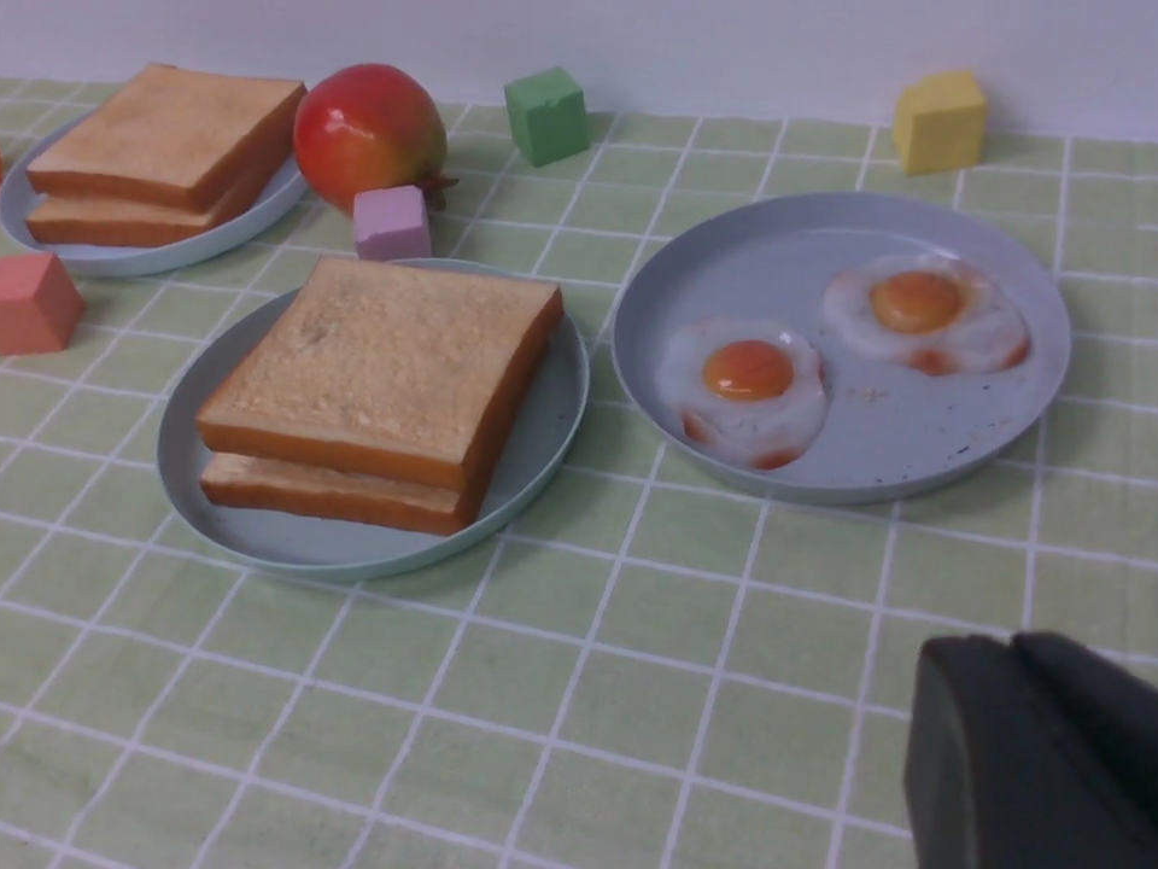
will need to grip the eggs near <747, 381>, how wide is it
(Unit: m)
Answer:
0.071
Work out how far the egg plate near <1030, 388> is from the camera's viewpoint. (Unit: m)
Answer:
0.444
